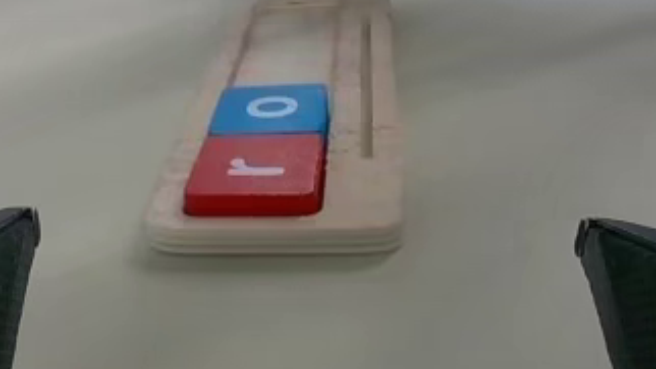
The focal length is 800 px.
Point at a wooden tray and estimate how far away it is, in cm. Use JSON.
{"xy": [331, 39], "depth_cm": 27.7}
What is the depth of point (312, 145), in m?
0.202
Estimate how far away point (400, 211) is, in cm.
18.2
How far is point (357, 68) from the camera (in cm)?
25.0
